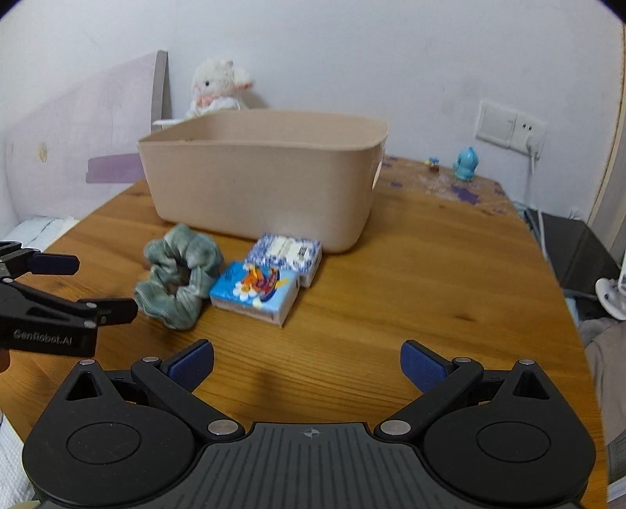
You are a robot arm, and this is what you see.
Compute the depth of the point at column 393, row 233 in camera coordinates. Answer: 352 mm
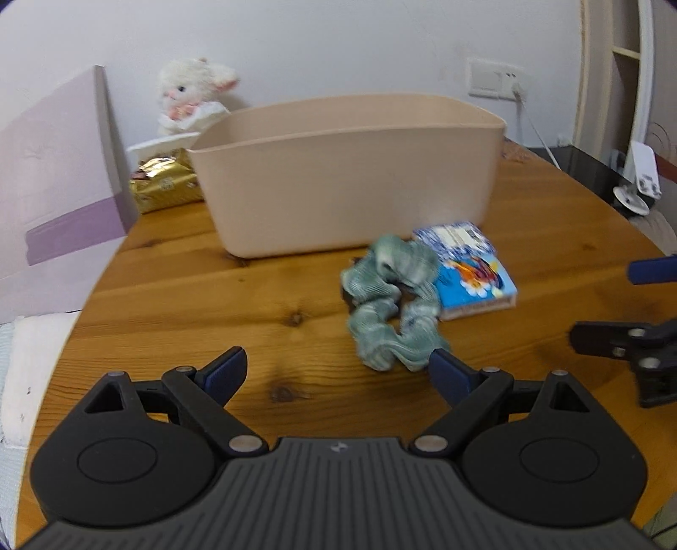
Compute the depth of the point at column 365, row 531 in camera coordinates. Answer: 37 mm
